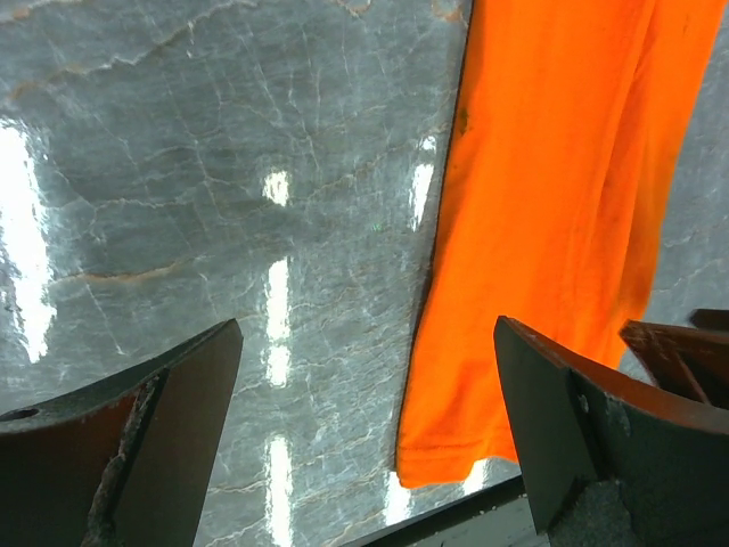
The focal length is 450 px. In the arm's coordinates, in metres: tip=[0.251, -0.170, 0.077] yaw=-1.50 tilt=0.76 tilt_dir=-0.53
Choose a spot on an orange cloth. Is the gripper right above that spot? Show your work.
Orange cloth: at (581, 90)
Where the gripper would land: (298, 280)
Gap right in the picture ≈ 0.159 m
Gap up in the picture ≈ 0.088 m
Picture right, in the arm's axes = (cos(yaw), sin(yaw)) = (cos(-1.50), sin(-1.50)) = (0.071, -0.997)
Picture up, in the arm's axes = (-sin(yaw), cos(yaw)) = (0.997, 0.071)
Move = gap right × picture right + gap up × picture up = 0.159 × (0.071, -0.997) + 0.088 × (0.997, 0.071) = (0.099, -0.152) m
Goal = tip + move = (0.251, -0.170) + (0.099, -0.152) = (0.350, -0.322) m
Length of the move = √(0.099² + (-0.152)²) = 0.181 m
Lined up (within 0.02 m)? 0.181 ≥ 0.02, so no
